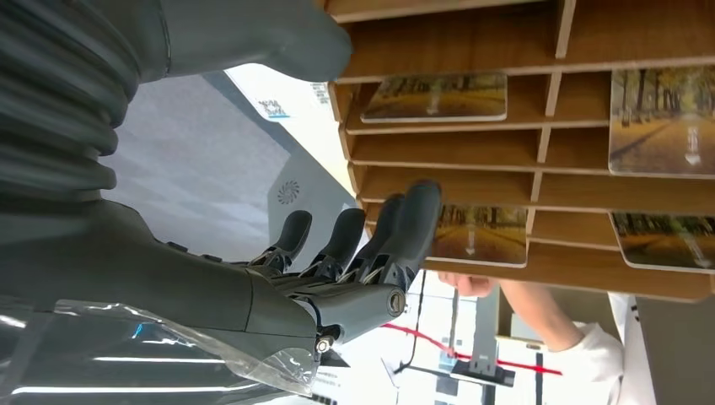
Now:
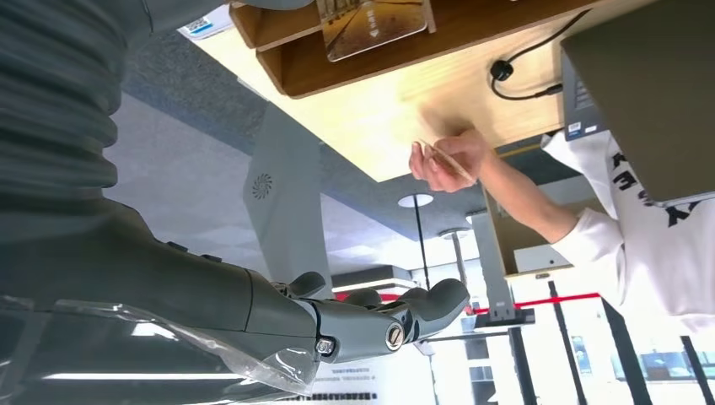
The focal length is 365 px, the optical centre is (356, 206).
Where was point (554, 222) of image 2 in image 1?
[557, 332]
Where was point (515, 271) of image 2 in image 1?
[508, 334]
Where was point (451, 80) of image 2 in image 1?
hidden
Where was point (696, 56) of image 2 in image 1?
out of view
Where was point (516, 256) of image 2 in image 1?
[512, 320]
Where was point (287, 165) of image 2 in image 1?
[318, 180]
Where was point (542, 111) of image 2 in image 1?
hidden
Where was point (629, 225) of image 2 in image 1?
[633, 360]
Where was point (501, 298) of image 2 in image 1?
[486, 352]
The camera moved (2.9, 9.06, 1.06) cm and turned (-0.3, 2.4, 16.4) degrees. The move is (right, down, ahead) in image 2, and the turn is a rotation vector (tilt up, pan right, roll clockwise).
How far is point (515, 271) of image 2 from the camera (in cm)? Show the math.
In image 1: (508, 334)
Lens distortion: small
Without the rotation = (508, 334) rotated by (0.3, -2.4, -16.4) degrees = (519, 285)
Shift in y = 285 − 271 = 14 px
Pixels from centre = 285 − 206 = 79 px
Depth = (focal length × move down − pixels from centre × move ahead) ÷ shift = (365 × 9.06 − 79 × 1.06) ÷ 14 = (3306.9 − 83.74) ÷ 14 = 3223.16 ÷ 14 = 230.2 cm
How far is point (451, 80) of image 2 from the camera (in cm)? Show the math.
In image 1: hidden, so can't triangulate
Depth by eye ≈ 43.8 cm
